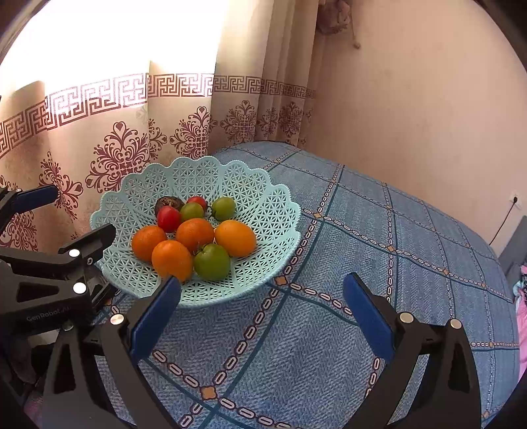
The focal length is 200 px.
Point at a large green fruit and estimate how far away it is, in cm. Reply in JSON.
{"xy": [211, 261], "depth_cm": 17.1}
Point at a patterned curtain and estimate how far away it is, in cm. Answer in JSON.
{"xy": [131, 131], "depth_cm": 23.2}
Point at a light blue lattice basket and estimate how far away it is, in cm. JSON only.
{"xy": [263, 211], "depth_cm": 24.1}
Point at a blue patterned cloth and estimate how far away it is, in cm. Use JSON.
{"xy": [362, 264], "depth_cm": 22.9}
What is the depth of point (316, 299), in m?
0.182
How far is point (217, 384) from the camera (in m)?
0.111
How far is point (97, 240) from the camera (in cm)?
10.1
